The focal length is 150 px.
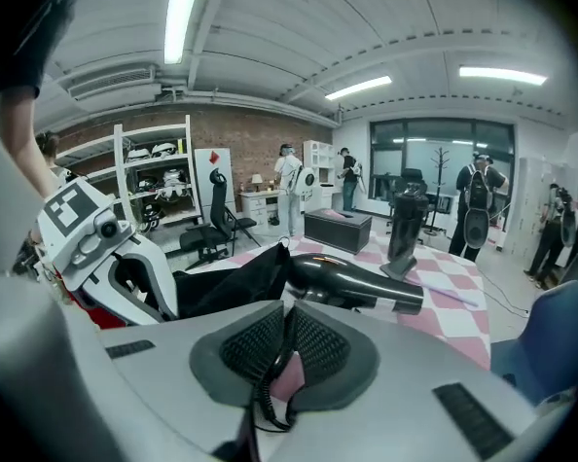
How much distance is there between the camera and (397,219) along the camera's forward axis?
1.064 ft

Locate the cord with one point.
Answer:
(262, 400)

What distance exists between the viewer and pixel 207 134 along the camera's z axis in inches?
90.47

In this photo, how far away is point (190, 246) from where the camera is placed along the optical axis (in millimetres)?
1408

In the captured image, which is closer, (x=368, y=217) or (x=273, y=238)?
(x=368, y=217)

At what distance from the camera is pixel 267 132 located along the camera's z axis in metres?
2.951

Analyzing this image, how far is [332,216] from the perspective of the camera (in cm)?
46.1

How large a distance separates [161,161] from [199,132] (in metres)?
1.091

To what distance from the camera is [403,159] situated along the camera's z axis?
285.8 centimetres

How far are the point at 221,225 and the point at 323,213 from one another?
1.412 meters

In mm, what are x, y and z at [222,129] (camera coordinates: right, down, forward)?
(-1318, -2006, 2421)

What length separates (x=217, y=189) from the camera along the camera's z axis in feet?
5.168

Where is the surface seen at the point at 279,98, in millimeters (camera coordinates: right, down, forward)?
(-205, -3051, 2701)

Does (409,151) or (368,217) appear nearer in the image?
(368,217)

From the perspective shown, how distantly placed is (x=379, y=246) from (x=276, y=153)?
11.246 ft

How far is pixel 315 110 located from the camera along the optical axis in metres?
3.272

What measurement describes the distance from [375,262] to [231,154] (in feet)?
10.360
